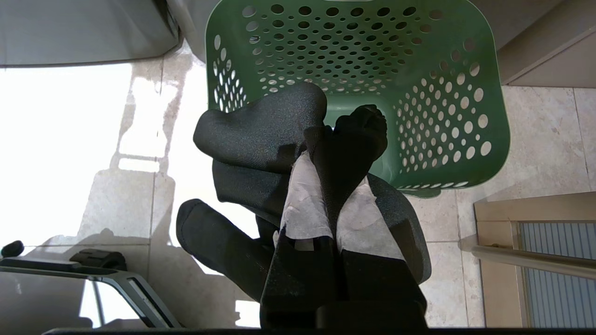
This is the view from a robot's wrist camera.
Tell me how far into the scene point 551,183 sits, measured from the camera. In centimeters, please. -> 71.2 centimeters
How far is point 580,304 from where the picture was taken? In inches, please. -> 18.0 inches
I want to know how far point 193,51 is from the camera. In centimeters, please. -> 65.1 centimeters
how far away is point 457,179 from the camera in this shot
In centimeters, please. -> 44.3 centimeters
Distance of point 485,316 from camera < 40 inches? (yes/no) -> yes
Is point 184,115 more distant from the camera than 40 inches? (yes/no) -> no
